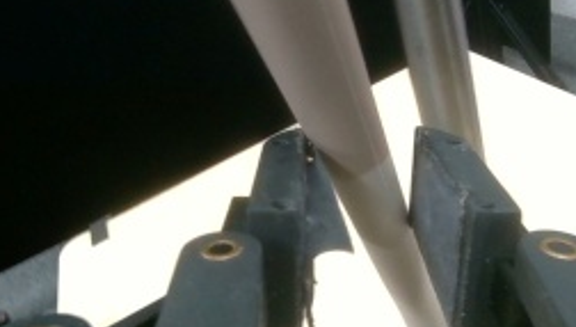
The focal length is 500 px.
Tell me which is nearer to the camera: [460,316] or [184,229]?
[460,316]

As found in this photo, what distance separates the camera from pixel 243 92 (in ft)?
3.988

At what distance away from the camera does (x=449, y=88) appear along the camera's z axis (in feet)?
0.499

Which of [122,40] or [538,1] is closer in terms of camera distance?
[122,40]

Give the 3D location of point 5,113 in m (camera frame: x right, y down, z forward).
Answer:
(-0.605, -0.110, 1.093)

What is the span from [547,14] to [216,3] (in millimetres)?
989

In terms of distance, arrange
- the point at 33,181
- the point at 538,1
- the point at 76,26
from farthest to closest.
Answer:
the point at 538,1 → the point at 33,181 → the point at 76,26

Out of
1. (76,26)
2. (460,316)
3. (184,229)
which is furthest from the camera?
(76,26)

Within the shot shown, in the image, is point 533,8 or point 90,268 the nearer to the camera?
point 90,268

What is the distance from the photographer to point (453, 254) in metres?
0.078

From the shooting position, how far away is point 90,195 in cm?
124.5

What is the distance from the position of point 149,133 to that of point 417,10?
3.700 feet

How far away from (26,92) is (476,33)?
131.6 centimetres

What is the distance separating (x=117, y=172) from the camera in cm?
123.2

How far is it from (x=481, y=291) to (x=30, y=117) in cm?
119.8

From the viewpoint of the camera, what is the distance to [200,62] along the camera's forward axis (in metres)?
1.152

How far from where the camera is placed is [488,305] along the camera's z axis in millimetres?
77

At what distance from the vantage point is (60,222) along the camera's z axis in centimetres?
126.0

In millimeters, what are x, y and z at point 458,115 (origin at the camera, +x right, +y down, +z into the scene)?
(55, -16, 157)

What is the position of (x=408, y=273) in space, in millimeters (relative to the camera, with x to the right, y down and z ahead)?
(27, 24, 110)

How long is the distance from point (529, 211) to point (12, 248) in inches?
47.98

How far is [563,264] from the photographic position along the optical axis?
65 mm

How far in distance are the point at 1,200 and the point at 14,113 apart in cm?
22.5
